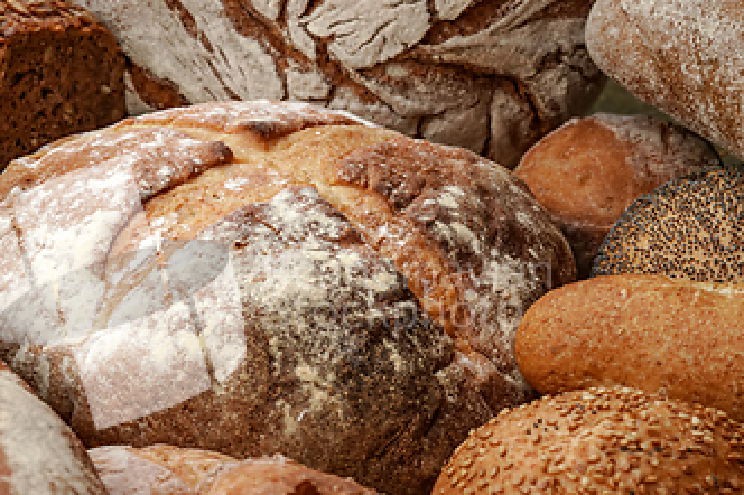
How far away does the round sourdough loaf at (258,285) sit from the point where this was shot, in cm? 40cm.
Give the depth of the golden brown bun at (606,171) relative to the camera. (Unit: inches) 21in.
